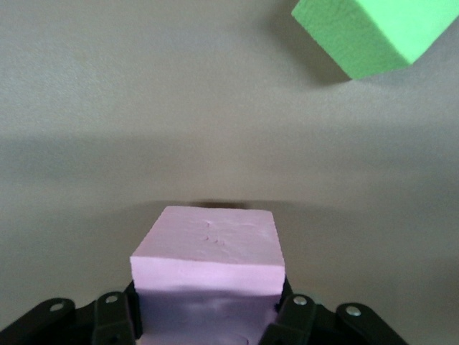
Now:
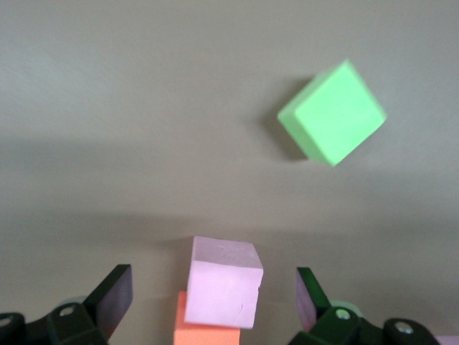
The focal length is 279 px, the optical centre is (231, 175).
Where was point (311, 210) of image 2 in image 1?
[362, 161]
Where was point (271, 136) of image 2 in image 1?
[286, 48]
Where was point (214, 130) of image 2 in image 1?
[194, 50]
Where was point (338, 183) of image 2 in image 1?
[402, 113]
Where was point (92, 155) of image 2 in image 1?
[16, 116]
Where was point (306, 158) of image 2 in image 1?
[347, 78]
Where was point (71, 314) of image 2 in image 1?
on the gripper
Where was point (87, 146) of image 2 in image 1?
[6, 103]
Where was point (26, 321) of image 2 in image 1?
on the gripper
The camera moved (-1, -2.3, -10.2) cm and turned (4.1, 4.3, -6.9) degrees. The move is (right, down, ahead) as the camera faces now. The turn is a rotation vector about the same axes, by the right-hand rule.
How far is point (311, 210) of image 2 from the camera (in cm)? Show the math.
In image 1: (362, 161)
Lens distortion: small
With the camera's turn undone = (362, 161) rotated by (-4.1, -4.3, 6.9) degrees = (337, 195)
Parallax in x = 337 - 311 = 26 px
Pixels from centre = 337 - 231 = 106 px
Depth = (focal length * move right - pixels from centre * move ahead) / parallax = (279 * (-1) - 106 * (-10.2)) / 26 = (-279 - (-1081.2)) / 26 = 802.2 / 26 = 30.9 cm
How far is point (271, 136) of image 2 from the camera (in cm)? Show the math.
In image 1: (286, 48)
Lens distortion: small
With the camera's turn undone = (286, 48) rotated by (-4.1, -4.3, 6.9) degrees = (276, 79)
Parallax in y = 79 - 136 = -57 px
Pixels from centre = 79 - 175 = -96 px
Depth = (focal length * move down - pixels from centre * move ahead) / parallax = (279 * (-2.3) - (-96) * (-10.2)) / (-57) = (-641.7 - 979.2) / (-57) = -1620.9 / (-57) = 28.4 cm
